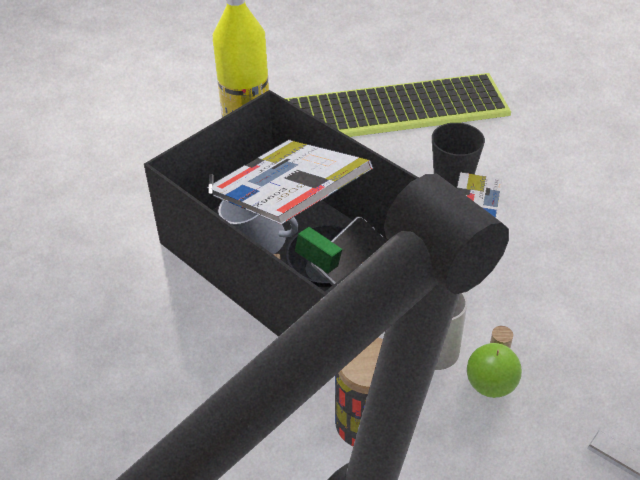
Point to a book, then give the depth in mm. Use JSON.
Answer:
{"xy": [289, 180], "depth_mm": 1247}

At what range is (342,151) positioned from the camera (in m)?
1.372

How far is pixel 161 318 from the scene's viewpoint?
1.315 meters

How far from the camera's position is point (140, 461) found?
2.093ft

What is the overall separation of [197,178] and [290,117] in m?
0.182

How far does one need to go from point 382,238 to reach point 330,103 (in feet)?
1.385

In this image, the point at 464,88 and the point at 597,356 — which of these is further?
the point at 464,88

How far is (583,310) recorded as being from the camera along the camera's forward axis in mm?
1314

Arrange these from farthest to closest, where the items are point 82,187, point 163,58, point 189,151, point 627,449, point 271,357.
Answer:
point 163,58, point 82,187, point 189,151, point 627,449, point 271,357

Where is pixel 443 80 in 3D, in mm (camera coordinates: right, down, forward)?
(243, -313, 1710)

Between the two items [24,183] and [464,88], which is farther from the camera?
[464,88]

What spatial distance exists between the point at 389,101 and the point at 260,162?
1.339 feet

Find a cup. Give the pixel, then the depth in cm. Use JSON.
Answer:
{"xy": [456, 143], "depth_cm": 149.0}

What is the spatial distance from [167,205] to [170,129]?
35.5 centimetres

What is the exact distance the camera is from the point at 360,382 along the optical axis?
1.057m

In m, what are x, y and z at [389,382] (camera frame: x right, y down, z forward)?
(0.059, 0.122, 0.744)

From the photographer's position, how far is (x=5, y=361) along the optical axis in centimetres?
126.2

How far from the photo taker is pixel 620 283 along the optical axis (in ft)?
4.431

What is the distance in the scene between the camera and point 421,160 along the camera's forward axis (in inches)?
61.64
